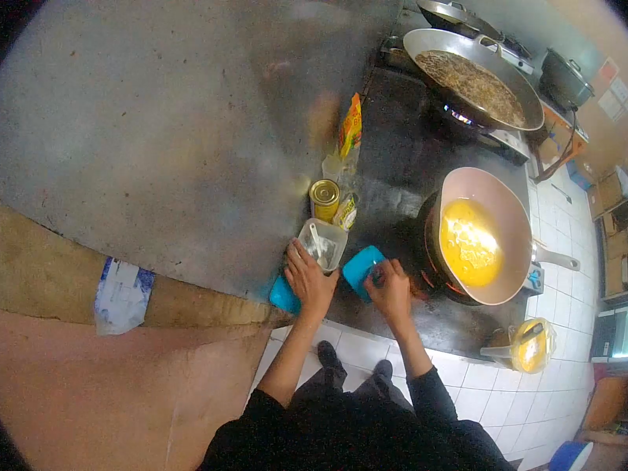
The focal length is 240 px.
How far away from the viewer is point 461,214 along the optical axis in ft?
1.706

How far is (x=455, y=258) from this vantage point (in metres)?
0.487

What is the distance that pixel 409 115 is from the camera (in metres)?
0.724

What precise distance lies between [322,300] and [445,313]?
37.0 cm

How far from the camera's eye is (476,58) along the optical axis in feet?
2.138

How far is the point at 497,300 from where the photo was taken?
0.403 meters

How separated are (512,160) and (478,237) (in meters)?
0.580

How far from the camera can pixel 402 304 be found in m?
0.416

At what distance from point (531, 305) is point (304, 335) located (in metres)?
1.930

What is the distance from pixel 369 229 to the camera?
667 millimetres

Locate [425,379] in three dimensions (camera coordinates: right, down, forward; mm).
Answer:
(197, 256, 339)

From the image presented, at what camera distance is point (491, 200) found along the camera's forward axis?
492mm

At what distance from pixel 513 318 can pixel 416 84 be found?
34.82 inches

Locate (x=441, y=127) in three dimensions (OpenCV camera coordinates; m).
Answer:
(0.449, -0.391, 0.715)

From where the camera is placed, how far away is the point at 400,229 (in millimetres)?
662

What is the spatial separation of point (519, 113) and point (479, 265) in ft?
2.044

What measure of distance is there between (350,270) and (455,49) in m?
1.017

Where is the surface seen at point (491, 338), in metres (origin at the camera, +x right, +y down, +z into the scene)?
(0.530, 0.307, 0.529)
